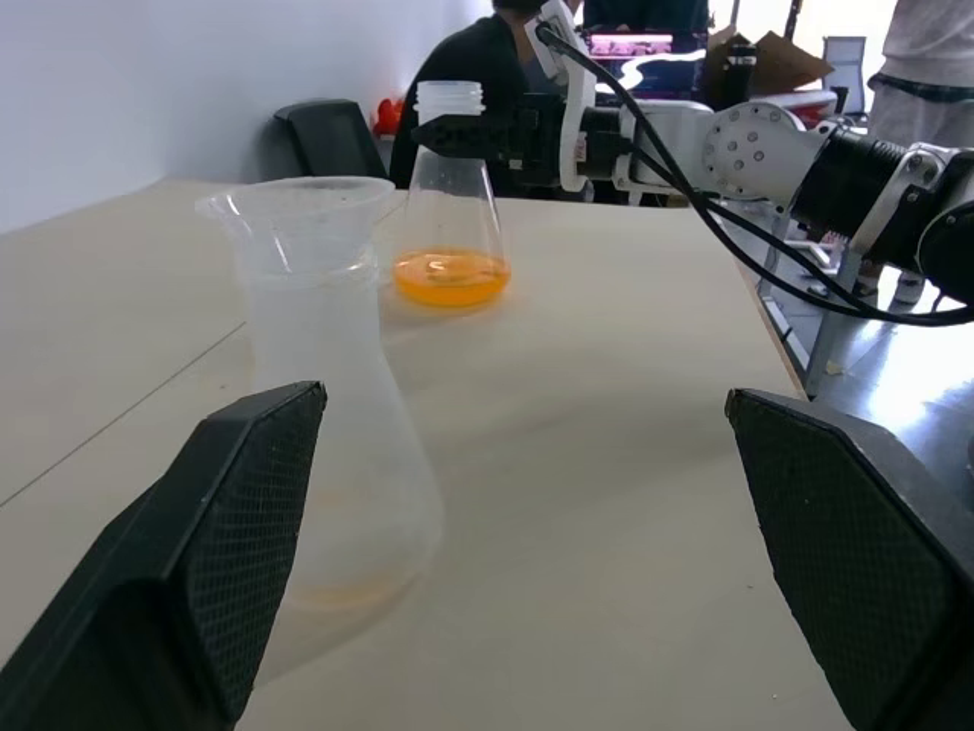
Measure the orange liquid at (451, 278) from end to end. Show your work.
Real size: about 8.7 cm
Endpoints: (393, 278), (509, 278)
Size in the image = 509 - 393 = 116 px
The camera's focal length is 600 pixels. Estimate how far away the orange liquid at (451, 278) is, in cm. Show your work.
Distance from the camera = focal length * real size / size in the image = 600 * 8.7 / 116 = 45.0 cm
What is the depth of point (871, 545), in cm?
6.5
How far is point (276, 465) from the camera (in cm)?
7.8
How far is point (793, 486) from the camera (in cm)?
8.1
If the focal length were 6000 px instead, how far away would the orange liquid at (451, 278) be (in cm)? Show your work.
Distance from the camera = focal length * real size / size in the image = 6000 * 8.7 / 116 = 450.0 cm
